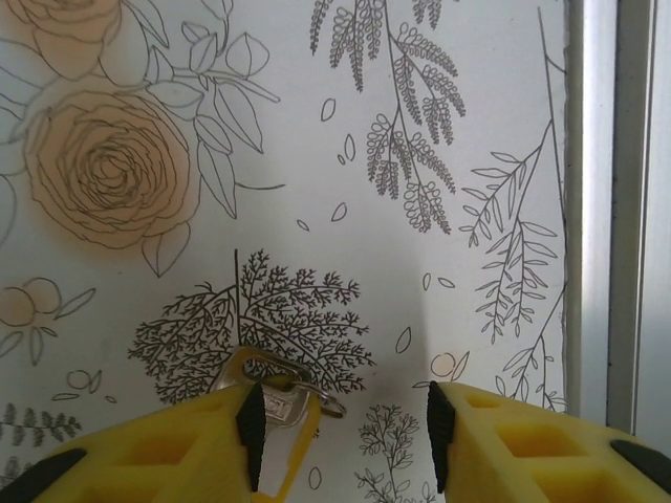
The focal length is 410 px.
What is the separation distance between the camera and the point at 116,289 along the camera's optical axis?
0.10m

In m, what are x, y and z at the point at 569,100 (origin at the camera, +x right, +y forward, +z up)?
(0.058, 0.101, 0.038)

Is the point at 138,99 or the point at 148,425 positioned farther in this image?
the point at 138,99

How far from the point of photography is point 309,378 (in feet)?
0.38

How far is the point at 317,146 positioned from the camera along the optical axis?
99 millimetres

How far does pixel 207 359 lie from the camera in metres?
0.11

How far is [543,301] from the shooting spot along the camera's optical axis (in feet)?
0.37

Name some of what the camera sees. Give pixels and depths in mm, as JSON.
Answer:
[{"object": "desk", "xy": [419, 156], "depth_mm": 102}, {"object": "yellow-tagged key", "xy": [280, 401], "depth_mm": 113}]

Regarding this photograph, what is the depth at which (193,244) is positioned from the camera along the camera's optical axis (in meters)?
0.10

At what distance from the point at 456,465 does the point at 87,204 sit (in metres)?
0.10

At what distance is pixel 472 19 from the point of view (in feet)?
0.31

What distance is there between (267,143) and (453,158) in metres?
0.05

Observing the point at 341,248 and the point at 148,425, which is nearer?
the point at 148,425

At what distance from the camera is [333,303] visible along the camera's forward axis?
109 millimetres

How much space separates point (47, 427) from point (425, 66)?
0.14 m

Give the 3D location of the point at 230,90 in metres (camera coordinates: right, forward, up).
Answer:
(-0.025, 0.095, 0.038)

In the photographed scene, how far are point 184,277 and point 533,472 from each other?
3.38 inches
